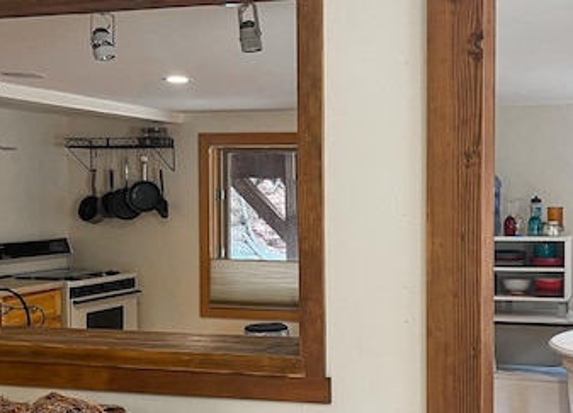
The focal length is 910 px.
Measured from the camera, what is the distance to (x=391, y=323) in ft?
7.06

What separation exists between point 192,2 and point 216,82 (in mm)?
2394

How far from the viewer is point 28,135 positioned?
633 centimetres

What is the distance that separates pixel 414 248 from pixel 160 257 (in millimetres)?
4648

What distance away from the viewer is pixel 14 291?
5240 mm

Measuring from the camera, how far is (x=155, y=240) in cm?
663

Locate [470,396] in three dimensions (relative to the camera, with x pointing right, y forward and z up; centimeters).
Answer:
(42, 204, -43)

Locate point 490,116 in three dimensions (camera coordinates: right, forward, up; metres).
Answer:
(0.48, 2.15, 0.21)

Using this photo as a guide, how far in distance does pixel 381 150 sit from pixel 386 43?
0.82ft

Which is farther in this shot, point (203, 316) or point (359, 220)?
point (203, 316)

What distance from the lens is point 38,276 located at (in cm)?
607

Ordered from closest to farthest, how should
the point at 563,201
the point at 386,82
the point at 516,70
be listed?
the point at 386,82 → the point at 516,70 → the point at 563,201

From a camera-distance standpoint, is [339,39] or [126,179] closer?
[339,39]

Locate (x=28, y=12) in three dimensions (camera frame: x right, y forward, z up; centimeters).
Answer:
(-69, 252, 52)

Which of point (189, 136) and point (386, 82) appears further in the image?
point (189, 136)

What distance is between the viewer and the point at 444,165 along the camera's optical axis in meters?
2.06

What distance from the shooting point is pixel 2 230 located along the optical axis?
606 cm

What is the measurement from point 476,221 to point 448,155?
6.4 inches

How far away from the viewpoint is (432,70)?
207cm

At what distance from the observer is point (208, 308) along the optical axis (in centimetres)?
655

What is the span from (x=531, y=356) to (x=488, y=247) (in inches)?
154

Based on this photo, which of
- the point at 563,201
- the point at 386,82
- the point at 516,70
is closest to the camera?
the point at 386,82

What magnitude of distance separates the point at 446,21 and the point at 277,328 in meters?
4.11
